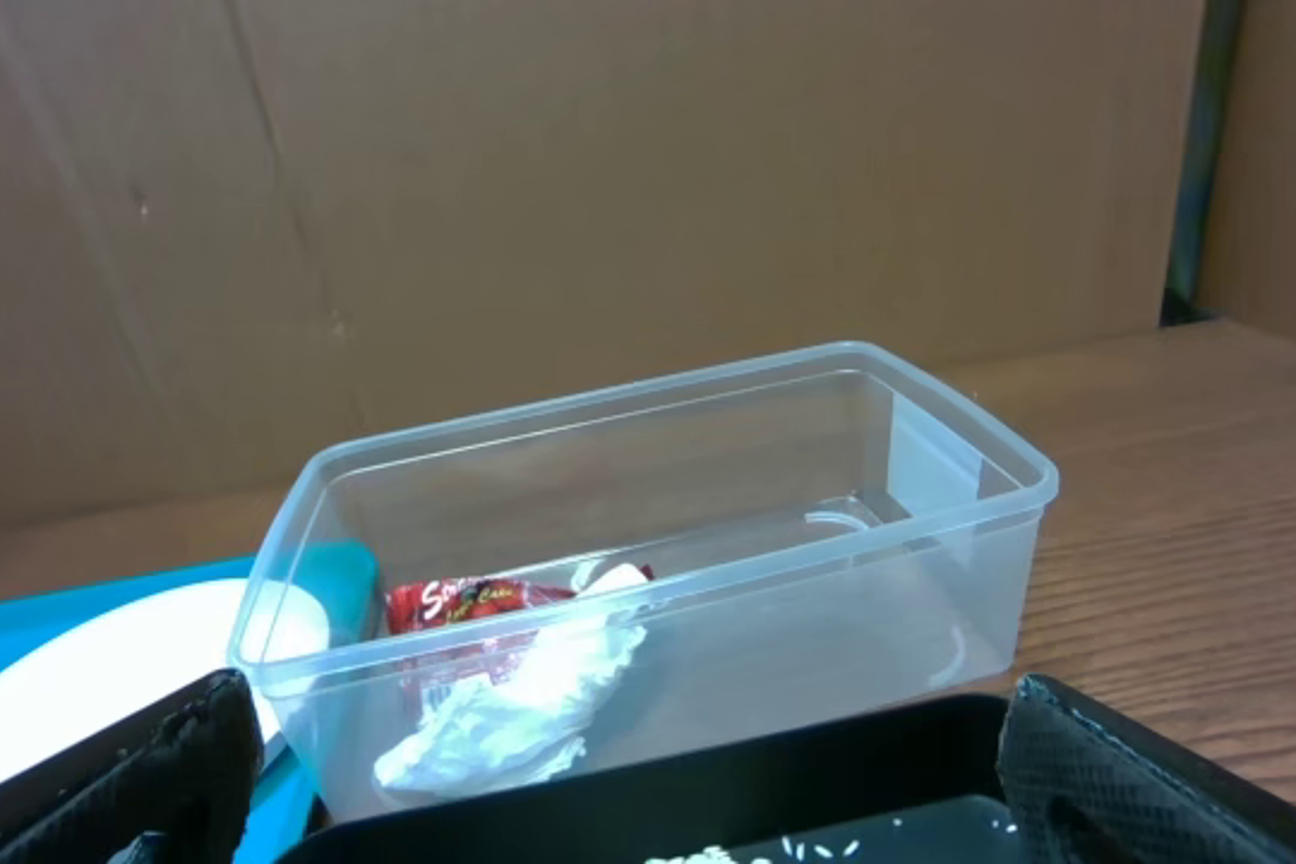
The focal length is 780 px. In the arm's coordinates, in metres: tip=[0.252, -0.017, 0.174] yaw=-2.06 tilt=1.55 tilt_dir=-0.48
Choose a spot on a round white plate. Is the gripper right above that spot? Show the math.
Round white plate: pixel (150, 646)
Where the gripper would land: below the image
Gap right in the image ≈ -0.292 m
Gap up in the image ≈ 0.255 m
Image right, in the arm's axes = (cos(yaw), sin(yaw)) = (cos(-2.06), sin(-2.06)) = (-0.470, -0.883)
Image up, in the arm's axes = (-sin(yaw), cos(yaw)) = (0.883, -0.470)
Move = gap right × image right + gap up × image up = -0.292 × (-0.470, -0.883) + 0.255 × (0.883, -0.470) = (0.362, 0.138) m
New position = tip + move = (0.252, -0.017) + (0.362, 0.138) = (0.614, 0.121) m
Length of the move = √(0.362² + 0.138²) = 0.387 m
Lined up (within 0.02 m)? 0.387 ≥ 0.02, so no
